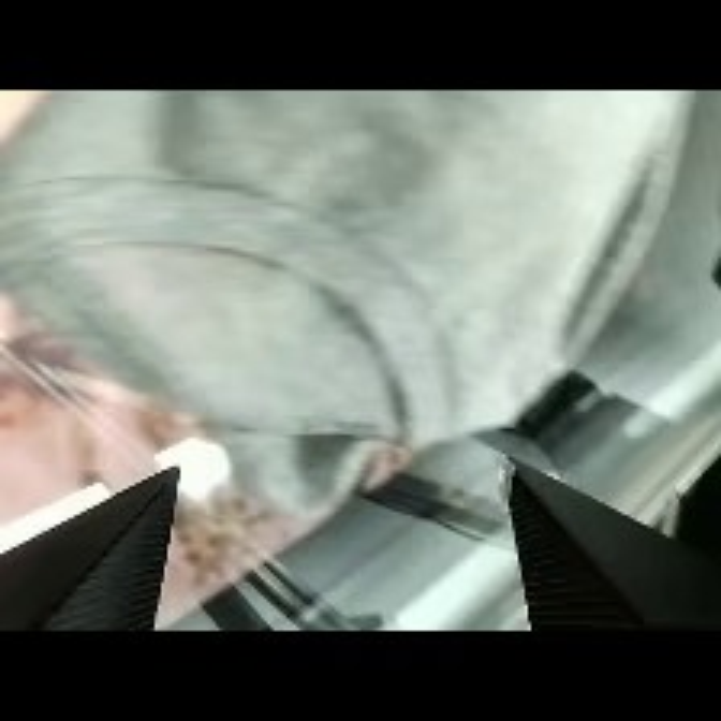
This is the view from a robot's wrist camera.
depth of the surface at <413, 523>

About 0.384 metres.

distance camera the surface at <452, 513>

0.412 metres, roughly.

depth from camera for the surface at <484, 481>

Looks like 0.425 metres.

